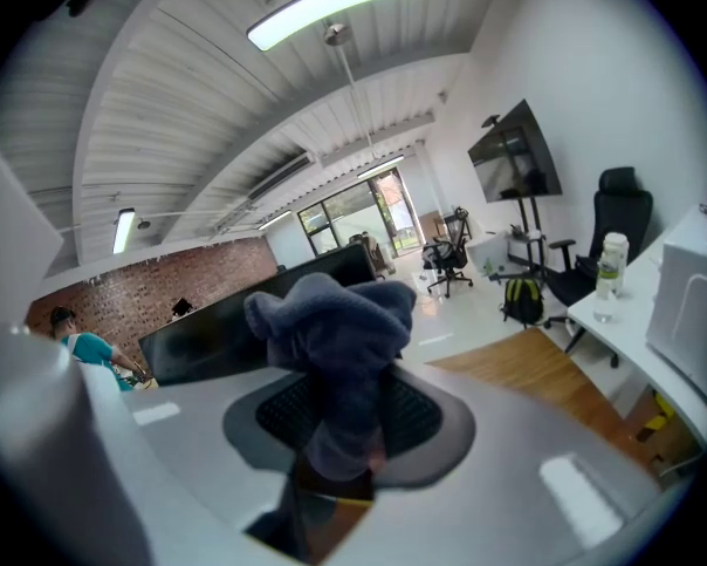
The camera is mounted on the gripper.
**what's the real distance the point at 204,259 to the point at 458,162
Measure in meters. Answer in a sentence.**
In the real scene, the point at 204,259 and the point at 458,162 are separated by 5.59 m, point to point.

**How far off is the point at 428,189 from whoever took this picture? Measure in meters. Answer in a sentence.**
Looking through the camera, the point at 428,189 is about 4.03 m away.

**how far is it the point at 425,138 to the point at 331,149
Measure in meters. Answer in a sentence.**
The actual distance between the point at 425,138 and the point at 331,149 is close to 2.31 m.

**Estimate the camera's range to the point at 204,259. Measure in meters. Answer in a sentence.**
Along the camera's viewing axis, the point at 204,259 is 3.28 m out.

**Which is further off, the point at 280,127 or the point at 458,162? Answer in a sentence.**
When the point at 280,127 and the point at 458,162 are compared by camera distance, the farther is the point at 458,162.

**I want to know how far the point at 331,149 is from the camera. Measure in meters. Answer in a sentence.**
Measured from the camera, the point at 331,149 is 2.83 m away.

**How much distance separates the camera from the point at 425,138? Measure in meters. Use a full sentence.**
The camera's distance to the point at 425,138 comes out to 3.25 m.

